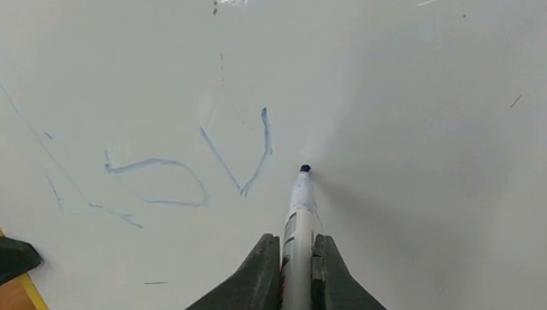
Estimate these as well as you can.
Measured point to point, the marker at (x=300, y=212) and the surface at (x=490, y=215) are 8 cm apart.
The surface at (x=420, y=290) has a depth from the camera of 21 cm.
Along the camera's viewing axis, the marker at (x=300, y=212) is 16 cm out.
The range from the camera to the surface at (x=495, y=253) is 19 cm.
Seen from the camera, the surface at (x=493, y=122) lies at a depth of 17 cm.
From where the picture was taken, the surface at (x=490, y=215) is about 19 cm away.
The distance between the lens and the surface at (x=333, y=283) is 10 cm.
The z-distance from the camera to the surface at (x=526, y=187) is 18 cm.
